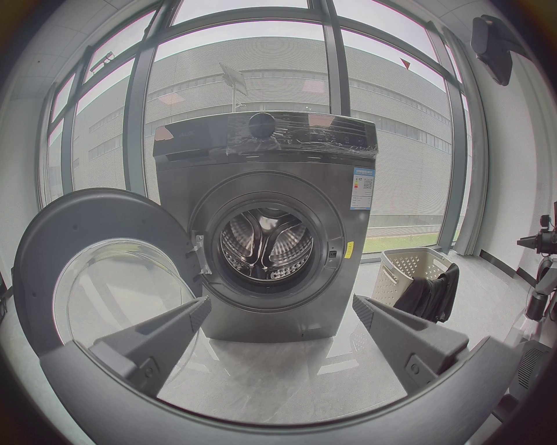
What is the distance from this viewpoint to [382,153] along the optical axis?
0.926 m

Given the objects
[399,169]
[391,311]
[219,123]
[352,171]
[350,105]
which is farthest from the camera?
[399,169]

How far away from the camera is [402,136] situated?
87.7 centimetres

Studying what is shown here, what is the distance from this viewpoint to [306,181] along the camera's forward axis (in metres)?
0.343

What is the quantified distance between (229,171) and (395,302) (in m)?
0.766

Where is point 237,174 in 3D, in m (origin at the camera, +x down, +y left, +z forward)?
(-0.110, 0.094, 0.333)

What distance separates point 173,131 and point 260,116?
8.72 inches

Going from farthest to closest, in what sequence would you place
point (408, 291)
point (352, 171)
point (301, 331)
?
point (301, 331)
point (408, 291)
point (352, 171)

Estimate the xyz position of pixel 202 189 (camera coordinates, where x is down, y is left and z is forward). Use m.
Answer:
(-0.080, 0.185, 0.340)

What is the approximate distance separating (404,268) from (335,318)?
51.8 cm

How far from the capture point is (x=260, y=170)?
33.1 centimetres

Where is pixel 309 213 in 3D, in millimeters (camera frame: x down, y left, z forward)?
(-22, -79, 375)

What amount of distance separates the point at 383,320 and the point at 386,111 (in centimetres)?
137.7

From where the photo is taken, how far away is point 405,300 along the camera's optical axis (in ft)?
1.370

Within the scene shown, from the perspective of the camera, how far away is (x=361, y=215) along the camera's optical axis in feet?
1.234

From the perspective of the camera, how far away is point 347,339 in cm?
54.1

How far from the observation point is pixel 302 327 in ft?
1.666

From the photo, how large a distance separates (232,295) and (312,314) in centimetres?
28.8

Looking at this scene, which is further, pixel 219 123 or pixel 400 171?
pixel 400 171

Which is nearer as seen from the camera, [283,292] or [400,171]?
[283,292]

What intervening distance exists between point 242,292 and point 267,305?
0.095m

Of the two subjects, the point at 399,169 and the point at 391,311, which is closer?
the point at 391,311

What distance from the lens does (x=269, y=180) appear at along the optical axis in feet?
1.124
